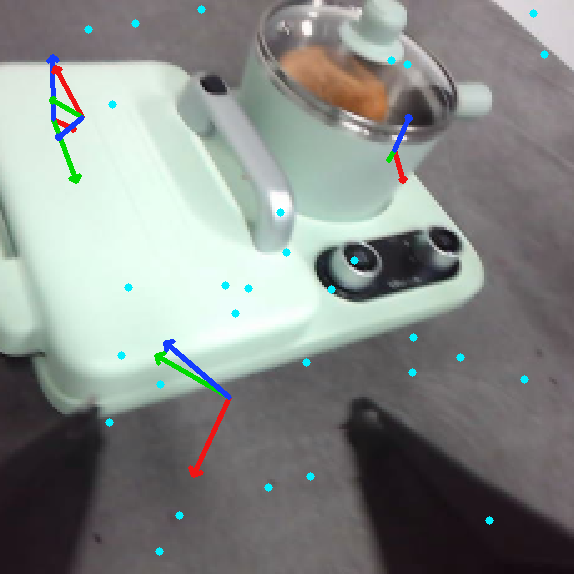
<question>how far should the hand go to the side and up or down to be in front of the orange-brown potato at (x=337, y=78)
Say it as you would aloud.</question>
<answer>Right seventy-nine millimetres; up seventy-five millimetres.</answer>
